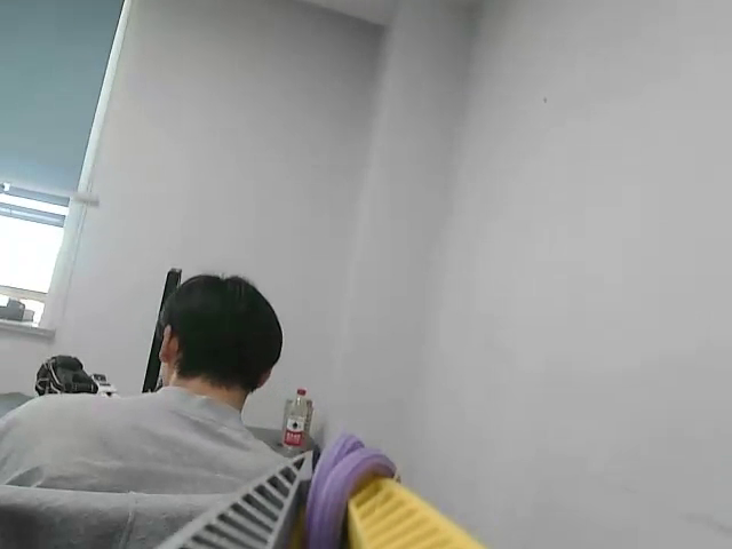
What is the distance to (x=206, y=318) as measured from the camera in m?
0.70

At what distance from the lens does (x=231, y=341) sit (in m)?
0.70
